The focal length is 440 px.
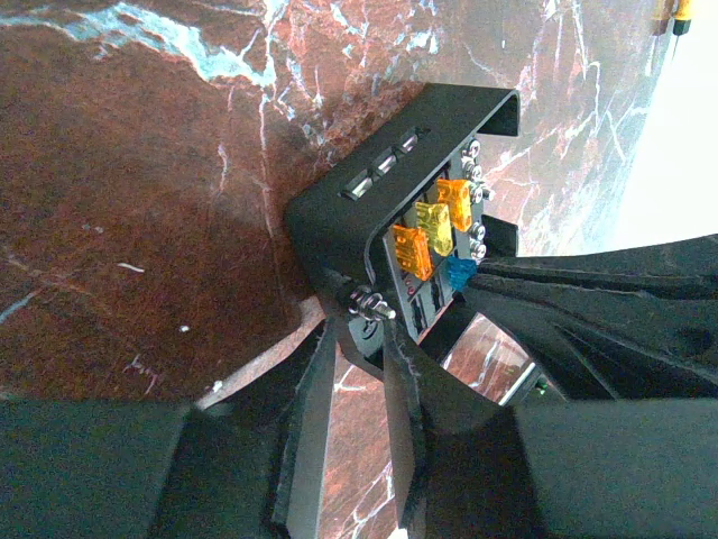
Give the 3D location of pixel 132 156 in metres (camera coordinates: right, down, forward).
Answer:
(-0.048, -0.024, 0.092)

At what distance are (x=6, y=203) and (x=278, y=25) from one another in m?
0.071

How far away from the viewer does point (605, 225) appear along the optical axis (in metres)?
0.509

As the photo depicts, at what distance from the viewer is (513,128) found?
15.7cm

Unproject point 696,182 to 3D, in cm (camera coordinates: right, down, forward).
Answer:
(40.4, -10.6, 52.3)

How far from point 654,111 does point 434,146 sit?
1.687 ft

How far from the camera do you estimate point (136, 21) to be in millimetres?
84

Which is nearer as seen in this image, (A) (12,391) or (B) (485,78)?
(A) (12,391)

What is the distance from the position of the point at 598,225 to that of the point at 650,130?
15.1cm

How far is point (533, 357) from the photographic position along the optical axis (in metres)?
0.156

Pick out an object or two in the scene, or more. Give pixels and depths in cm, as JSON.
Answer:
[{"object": "silver screw", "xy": [361, 299], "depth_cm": 14.6}]

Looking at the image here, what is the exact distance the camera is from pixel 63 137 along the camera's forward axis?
0.081m

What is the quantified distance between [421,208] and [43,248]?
0.097 m

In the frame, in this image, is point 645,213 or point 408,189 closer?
point 408,189

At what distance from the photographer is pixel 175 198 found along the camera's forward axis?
10.2cm

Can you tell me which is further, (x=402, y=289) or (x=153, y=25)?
(x=402, y=289)

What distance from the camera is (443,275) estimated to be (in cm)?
16.5

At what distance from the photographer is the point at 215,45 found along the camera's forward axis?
97 mm
